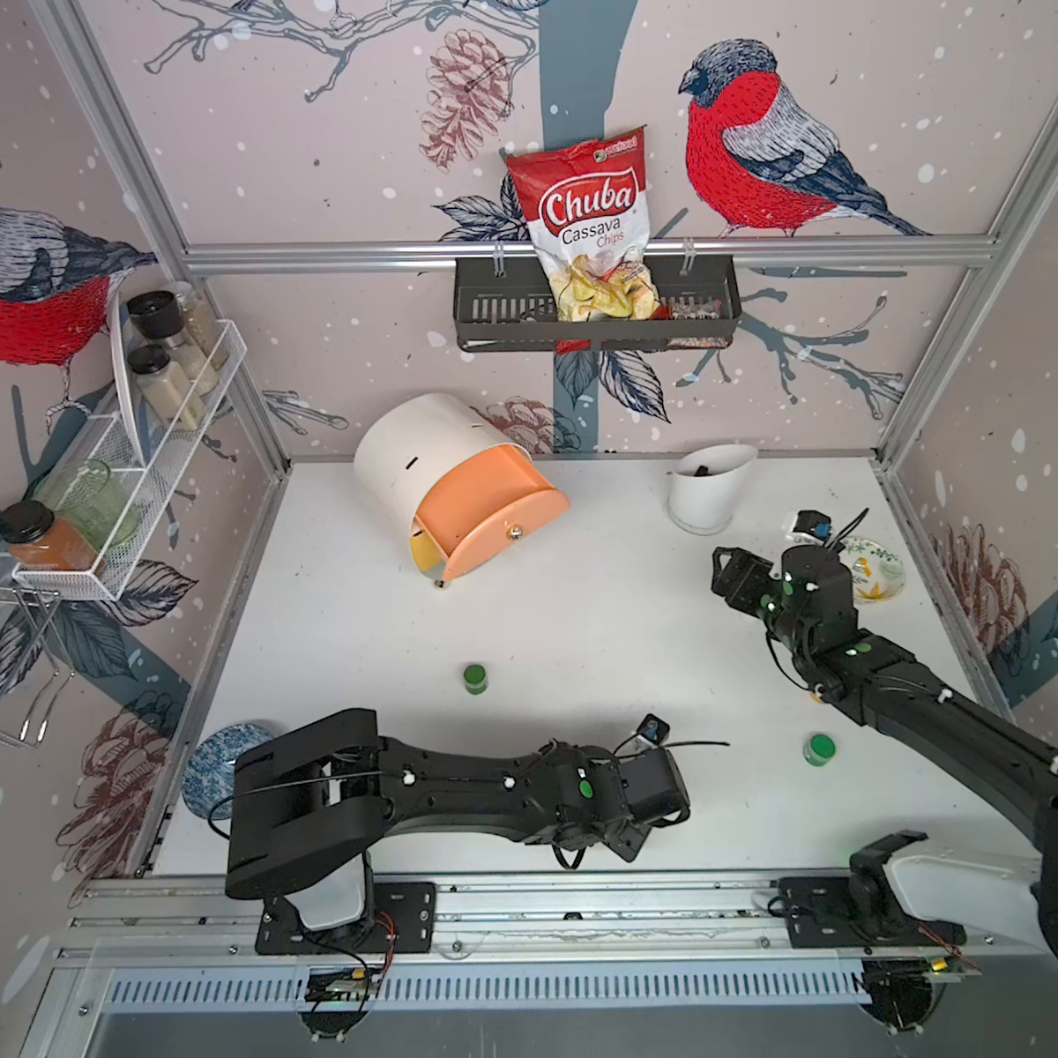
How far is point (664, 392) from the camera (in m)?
1.192
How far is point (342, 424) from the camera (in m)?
1.215
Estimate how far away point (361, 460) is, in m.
0.953
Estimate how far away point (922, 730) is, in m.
0.544
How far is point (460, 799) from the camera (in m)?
0.488
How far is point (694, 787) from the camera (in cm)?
84.1
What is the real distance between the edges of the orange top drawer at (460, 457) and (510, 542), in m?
0.138
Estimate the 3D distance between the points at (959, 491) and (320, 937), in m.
1.128
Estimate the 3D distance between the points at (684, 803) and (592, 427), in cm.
76.0
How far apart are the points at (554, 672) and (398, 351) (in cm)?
59.9
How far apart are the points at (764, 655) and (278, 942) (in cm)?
64.7
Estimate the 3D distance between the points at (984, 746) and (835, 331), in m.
0.796
